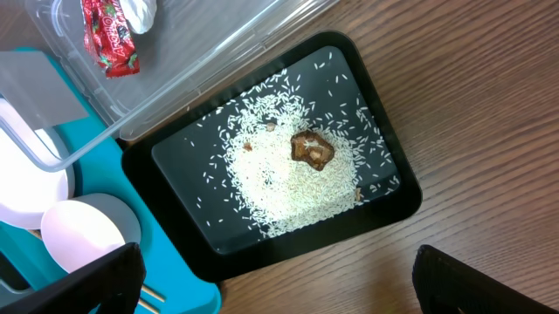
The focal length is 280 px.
(1) The gripper should point straight at the black tray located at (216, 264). How far must it move in each in-plane direction? (in cm)
Solution: 7.9 cm to the left, 20.4 cm down
(2) If the end effector travels 48 cm straight along where it's pointed, does it stop short of the black tray?
Solution: nope
